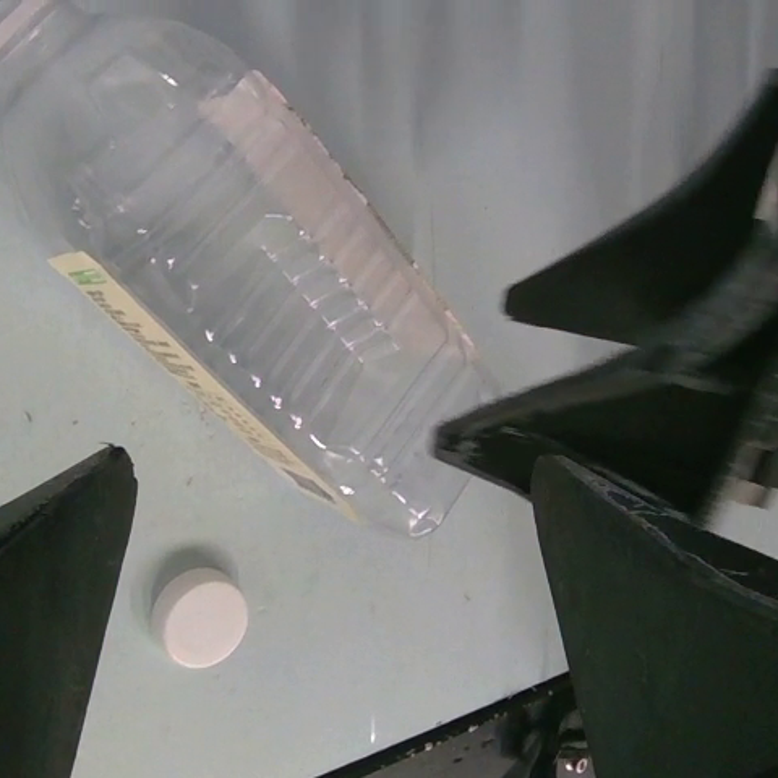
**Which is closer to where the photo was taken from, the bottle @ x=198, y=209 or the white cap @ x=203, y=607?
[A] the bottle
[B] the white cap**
A

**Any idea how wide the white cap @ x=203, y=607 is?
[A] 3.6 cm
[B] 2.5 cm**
A

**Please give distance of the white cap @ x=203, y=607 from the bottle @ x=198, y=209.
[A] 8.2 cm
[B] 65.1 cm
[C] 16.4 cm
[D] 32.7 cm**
C

